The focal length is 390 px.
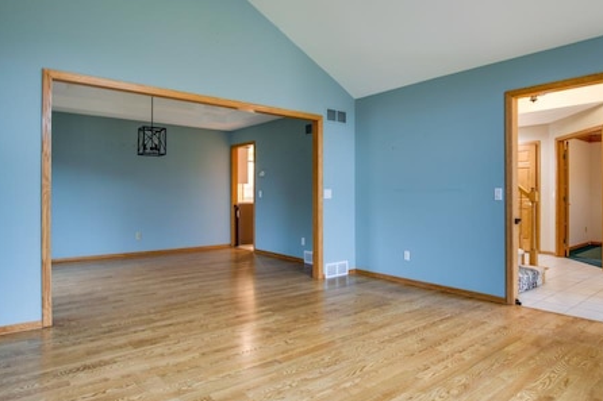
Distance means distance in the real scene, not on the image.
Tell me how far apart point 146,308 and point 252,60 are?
9.46 feet

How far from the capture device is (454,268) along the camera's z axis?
171 inches

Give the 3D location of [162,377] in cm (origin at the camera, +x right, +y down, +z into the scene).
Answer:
(-83, 106, 241)

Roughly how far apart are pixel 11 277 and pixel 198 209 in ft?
15.5

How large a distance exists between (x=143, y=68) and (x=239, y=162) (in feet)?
17.6

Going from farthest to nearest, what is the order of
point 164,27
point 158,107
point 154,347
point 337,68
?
point 158,107 > point 337,68 > point 164,27 > point 154,347

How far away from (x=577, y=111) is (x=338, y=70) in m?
4.19

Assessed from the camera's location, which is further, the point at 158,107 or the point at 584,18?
the point at 158,107

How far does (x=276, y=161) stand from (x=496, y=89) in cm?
402

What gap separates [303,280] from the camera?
5117 millimetres

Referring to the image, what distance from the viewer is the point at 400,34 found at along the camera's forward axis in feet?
13.2

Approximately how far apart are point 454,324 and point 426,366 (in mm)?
952

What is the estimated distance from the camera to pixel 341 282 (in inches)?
194

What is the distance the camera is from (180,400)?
2.14 metres

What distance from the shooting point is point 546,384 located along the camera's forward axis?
7.31ft

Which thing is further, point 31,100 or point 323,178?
point 323,178

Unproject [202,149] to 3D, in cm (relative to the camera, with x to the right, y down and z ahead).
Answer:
(-201, -106, 802)

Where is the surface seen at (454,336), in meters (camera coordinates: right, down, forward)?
(1.20, 1.06, 3.01)

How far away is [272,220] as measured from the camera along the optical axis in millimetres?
7166

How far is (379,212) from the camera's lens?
5.19 meters

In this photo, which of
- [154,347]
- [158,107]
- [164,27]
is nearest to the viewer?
[154,347]

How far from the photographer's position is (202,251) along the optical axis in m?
7.80
